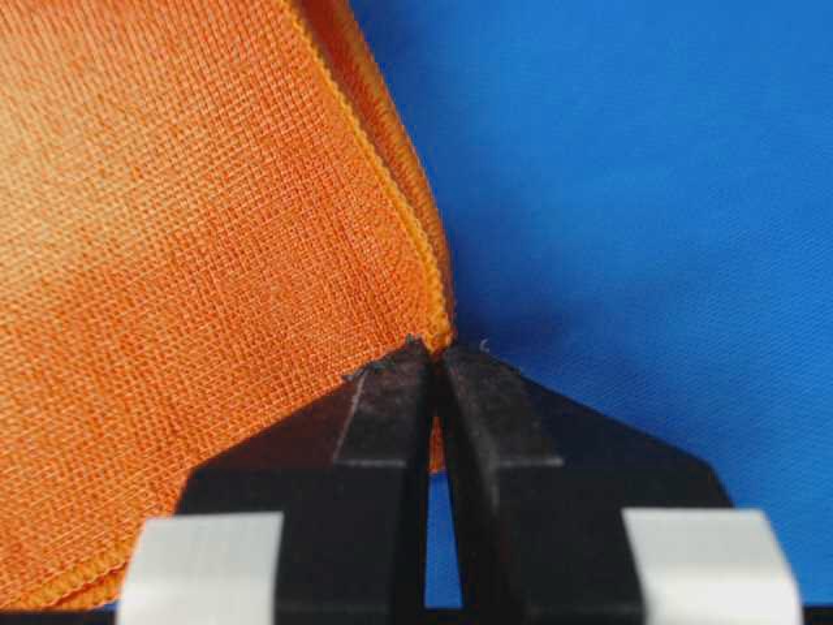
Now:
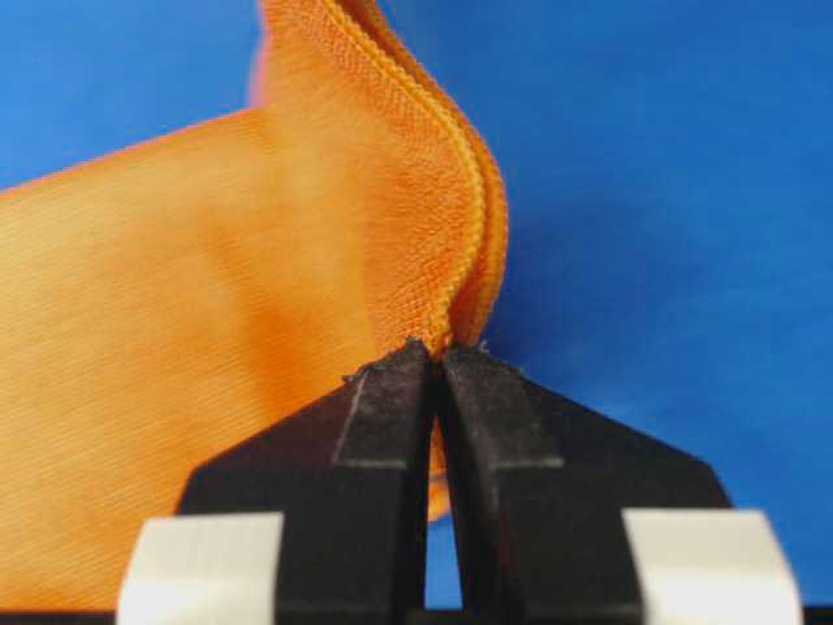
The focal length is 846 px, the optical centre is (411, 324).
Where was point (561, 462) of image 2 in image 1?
on the gripper
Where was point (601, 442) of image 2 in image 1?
on the gripper
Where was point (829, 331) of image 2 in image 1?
[734, 218]
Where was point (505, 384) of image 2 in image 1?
on the gripper
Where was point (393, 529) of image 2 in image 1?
on the gripper
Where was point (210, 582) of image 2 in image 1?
on the gripper
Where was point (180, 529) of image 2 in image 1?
on the gripper
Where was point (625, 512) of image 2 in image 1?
on the gripper
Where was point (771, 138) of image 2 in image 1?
out of view
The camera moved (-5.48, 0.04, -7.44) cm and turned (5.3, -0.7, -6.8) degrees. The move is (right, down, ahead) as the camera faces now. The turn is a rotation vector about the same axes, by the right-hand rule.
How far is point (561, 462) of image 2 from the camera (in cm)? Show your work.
Match in image 1: it moves with the camera, so can't triangulate
Depth by eye ≈ 8.9 cm
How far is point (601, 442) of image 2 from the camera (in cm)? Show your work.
Match in image 1: it moves with the camera, so can't triangulate
Depth by eye ≈ 9.4 cm
